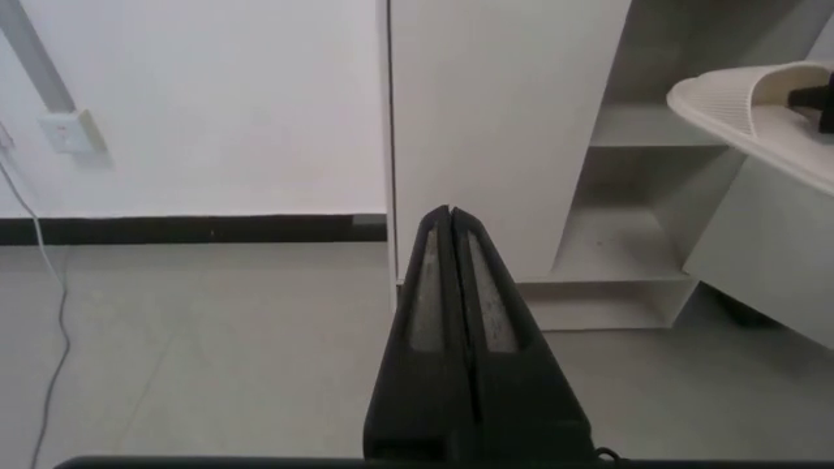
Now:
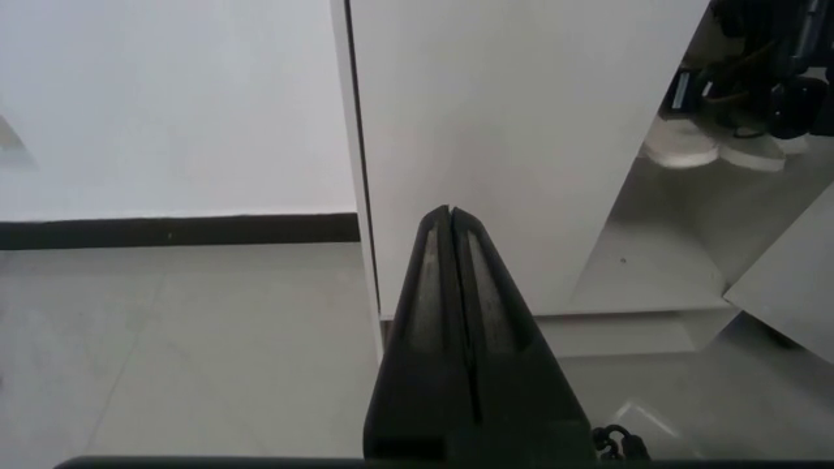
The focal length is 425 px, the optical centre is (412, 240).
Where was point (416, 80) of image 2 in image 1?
[436, 77]
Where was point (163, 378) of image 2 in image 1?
[209, 344]
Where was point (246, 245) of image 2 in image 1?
[279, 242]
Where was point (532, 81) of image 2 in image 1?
[513, 79]
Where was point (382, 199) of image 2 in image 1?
[408, 169]
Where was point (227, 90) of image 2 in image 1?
[278, 107]
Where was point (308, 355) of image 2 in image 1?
[333, 327]
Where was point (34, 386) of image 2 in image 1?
[99, 350]
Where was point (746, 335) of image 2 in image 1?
[707, 314]
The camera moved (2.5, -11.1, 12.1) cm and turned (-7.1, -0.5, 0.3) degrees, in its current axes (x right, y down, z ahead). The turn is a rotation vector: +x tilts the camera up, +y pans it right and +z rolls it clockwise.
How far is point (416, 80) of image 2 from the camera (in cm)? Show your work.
Match in image 1: (436, 77)
Lens distortion: small
Without the rotation = (436, 77) rotated by (7.1, 0.5, -0.3) degrees = (440, 13)
Disparity in y = 13 − 80 = -67 px
Pixels from centre = 13 − 240 = -227 px
Depth = (focal length × move down − pixels from centre × move ahead) / disparity = (425 × (-11.1) − (-227) × 12.1) / (-67) = (-4717.5 − (-2746.7)) / (-67) = -1970.8 / (-67) = 29.4 cm
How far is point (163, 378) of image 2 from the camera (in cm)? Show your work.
Match in image 1: (209, 344)
Lens distortion: small
Without the rotation = (209, 344) rotated by (7.1, 0.5, -0.3) degrees = (218, 290)
Disparity in y = 290 − 378 = -88 px
Pixels from centre = 290 − 240 = 50 px
Depth = (focal length × move down − pixels from centre × move ahead) / disparity = (425 × (-11.1) − 50 × 12.1) / (-88) = (-4717.5 − 605) / (-88) = -5322.5 / (-88) = 60.5 cm
